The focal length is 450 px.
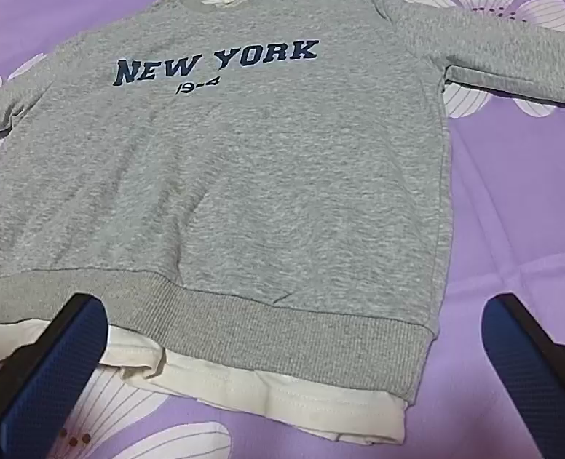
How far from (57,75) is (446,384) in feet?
1.627

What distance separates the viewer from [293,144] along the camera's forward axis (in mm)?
310

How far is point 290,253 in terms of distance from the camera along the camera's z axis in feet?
0.850

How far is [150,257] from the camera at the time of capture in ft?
0.872

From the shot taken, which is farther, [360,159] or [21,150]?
[21,150]

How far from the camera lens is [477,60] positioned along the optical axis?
0.334 meters

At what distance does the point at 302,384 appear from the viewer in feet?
0.709

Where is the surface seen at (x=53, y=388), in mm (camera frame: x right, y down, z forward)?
(-49, 36, 83)

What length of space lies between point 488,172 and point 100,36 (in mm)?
467

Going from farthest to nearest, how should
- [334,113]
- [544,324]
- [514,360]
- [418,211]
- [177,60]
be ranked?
[177,60] → [334,113] → [418,211] → [544,324] → [514,360]

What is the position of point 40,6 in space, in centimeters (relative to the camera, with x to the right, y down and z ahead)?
(-40.3, -34.9, 58.5)

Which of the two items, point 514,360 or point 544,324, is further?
point 544,324

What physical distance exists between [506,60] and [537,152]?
0.332 feet

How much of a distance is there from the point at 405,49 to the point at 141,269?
276 mm

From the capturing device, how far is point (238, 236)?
267mm

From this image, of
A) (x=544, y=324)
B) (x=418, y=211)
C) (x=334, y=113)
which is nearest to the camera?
(x=544, y=324)

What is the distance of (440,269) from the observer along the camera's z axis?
24.9 cm

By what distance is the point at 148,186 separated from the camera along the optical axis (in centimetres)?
30.3

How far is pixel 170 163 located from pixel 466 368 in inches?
9.47

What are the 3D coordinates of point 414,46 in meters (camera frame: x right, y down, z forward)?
(0.114, -0.156, 0.350)

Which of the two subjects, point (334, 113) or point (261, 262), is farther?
point (334, 113)

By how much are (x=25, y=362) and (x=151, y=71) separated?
0.398 m

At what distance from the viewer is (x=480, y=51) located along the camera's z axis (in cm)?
34.3
